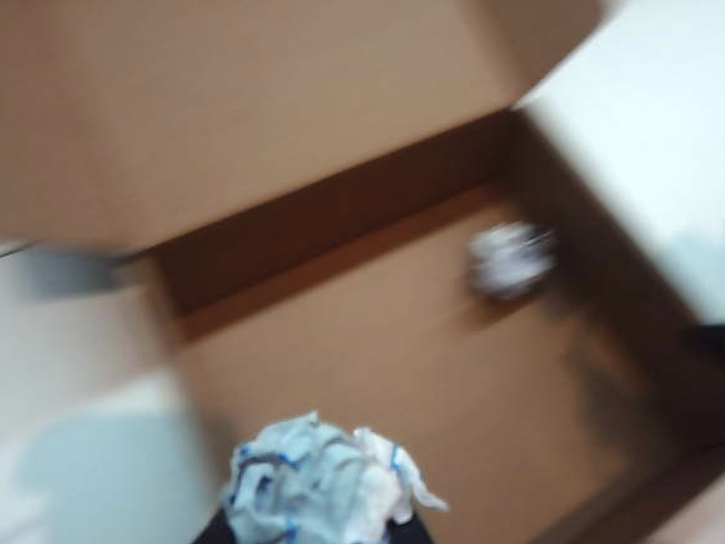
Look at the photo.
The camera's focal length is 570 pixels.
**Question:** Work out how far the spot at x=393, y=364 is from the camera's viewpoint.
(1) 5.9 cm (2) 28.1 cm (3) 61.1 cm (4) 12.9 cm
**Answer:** (2) 28.1 cm

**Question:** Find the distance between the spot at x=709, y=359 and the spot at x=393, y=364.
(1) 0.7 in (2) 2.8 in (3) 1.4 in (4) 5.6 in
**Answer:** (4) 5.6 in

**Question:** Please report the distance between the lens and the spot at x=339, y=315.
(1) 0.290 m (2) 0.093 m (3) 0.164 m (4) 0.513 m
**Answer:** (1) 0.290 m

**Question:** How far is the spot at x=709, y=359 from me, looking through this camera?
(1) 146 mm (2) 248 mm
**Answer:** (2) 248 mm

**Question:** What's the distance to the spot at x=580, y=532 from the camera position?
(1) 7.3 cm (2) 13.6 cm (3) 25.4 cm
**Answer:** (3) 25.4 cm

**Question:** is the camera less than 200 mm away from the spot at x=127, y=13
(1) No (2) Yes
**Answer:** (1) No

